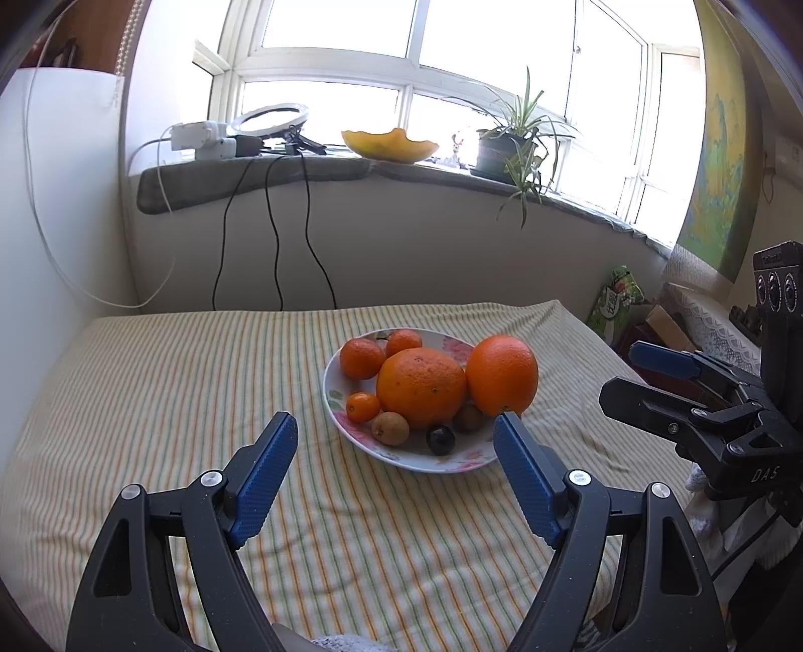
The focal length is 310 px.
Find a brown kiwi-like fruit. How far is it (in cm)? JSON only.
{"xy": [391, 429], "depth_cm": 21.2}
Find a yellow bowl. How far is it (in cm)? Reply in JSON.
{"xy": [391, 146], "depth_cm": 44.8}
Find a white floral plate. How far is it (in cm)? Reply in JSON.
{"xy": [472, 451], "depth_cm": 22.2}
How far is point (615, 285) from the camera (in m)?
0.721
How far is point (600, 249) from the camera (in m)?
0.684
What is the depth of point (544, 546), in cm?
16.8
